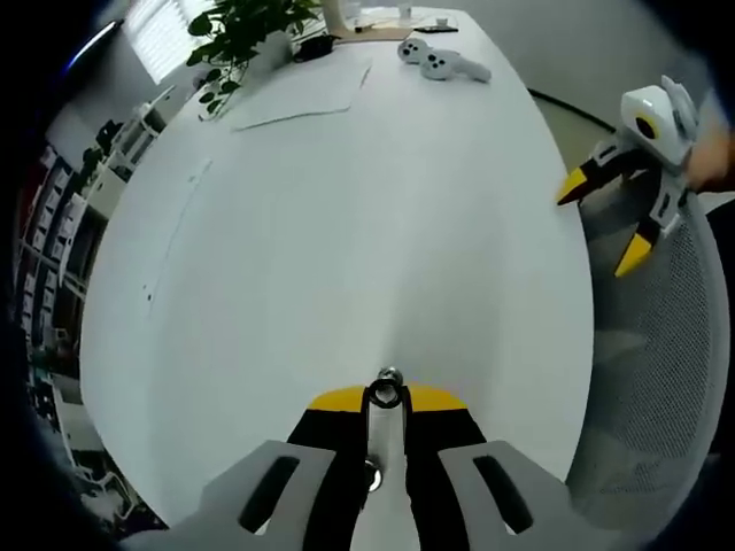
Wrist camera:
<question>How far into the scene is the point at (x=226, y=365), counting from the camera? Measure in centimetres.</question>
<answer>about 21.1 cm</answer>
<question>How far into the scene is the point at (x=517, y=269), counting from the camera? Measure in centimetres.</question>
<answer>about 20.9 cm</answer>
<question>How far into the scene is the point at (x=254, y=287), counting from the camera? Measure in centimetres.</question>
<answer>about 23.3 cm</answer>
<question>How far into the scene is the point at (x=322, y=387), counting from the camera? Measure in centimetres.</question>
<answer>about 19.7 cm</answer>
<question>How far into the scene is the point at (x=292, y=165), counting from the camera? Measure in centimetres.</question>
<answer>about 28.2 cm</answer>
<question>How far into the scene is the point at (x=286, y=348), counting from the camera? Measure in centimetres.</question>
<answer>about 21.1 cm</answer>
